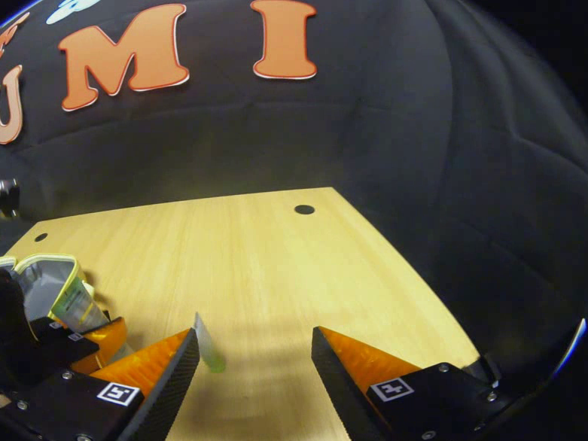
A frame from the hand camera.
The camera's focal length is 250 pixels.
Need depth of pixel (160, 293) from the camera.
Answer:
35.3 centimeters.
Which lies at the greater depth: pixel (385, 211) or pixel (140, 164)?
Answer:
Pixel (385, 211).
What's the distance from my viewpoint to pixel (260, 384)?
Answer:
23.1 centimeters.
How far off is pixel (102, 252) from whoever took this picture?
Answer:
43.5 centimeters.
